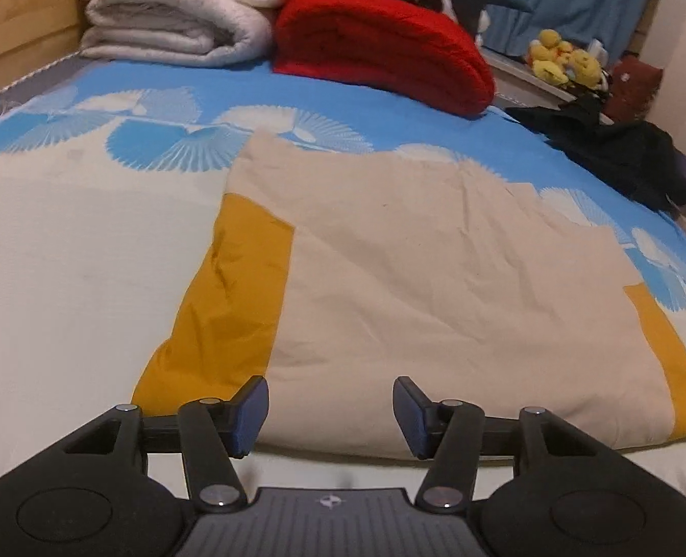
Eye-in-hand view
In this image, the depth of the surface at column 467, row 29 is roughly 0.94 m.
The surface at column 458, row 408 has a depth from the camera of 0.10 m.
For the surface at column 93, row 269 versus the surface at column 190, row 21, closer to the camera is the surface at column 93, row 269.
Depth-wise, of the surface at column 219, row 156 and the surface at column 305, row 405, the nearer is the surface at column 305, row 405.
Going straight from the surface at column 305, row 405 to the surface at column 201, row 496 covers 0.19 m.
